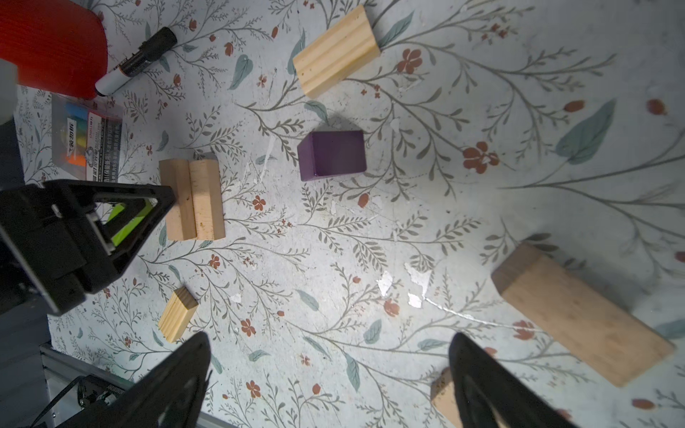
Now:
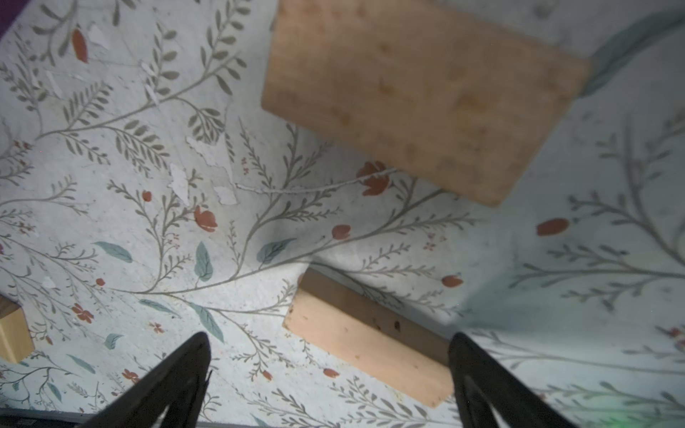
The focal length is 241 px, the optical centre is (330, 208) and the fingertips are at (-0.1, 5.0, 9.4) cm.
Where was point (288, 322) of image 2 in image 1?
[437, 399]
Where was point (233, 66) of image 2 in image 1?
[454, 244]
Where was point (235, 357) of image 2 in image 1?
[360, 406]
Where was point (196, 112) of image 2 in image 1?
[419, 254]
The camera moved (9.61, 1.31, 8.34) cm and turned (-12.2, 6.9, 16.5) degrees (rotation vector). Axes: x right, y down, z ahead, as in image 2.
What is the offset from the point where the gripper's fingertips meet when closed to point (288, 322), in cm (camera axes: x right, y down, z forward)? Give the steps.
In image 1: (437, 399)
Lens distortion: small
Without the rotation = (437, 399) rotated by (12.2, -6.9, -16.5) degrees = (429, 293)
Disparity in x = 429 - 288 = 141 px
Pixels from centre = 429 - 330 = 99 px
Depth = (focal length · move right - pixels from centre · move ahead) / disparity = (241 · 9.61 - 99 · 8.34) / 141 = (2316.01 - 825.66) / 141 = 1490.35 / 141 = 10.6 cm
Right of the camera ≈ -1.8 cm
Down from the camera ≈ 4.7 cm
From the fingertips = (right, down, depth) - fingertips = (-1.8, 4.7, 10.6) - (-0.1, 5.0, 9.4) = (-1.7, -0.3, 1.2) cm
If I closed now, would that point be between the fingertips? maybe
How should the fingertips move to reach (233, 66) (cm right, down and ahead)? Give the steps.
In image 1: (454, 244)
Lens distortion: small
Without the rotation = (454, 244) rotated by (12.2, -6.9, -16.5) degrees = (418, 162)
Disparity in x = 418 - 233 = 185 px
Pixels from centre = 418 - 330 = 88 px
Depth = (focal length · move right - pixels from centre · move ahead) / disparity = (241 · 9.61 - 88 · 8.34) / 185 = (2316.01 - 733.92) / 185 = 1582.09 / 185 = 8.6 cm
Right of the camera ≈ -3.4 cm
Down from the camera ≈ -4.8 cm
From the fingertips = (right, down, depth) - fingertips = (-3.4, -4.8, 8.6) - (-0.1, 5.0, 9.4) = (-3.3, -9.8, -0.8) cm
If I closed now, would that point be between the fingertips? no
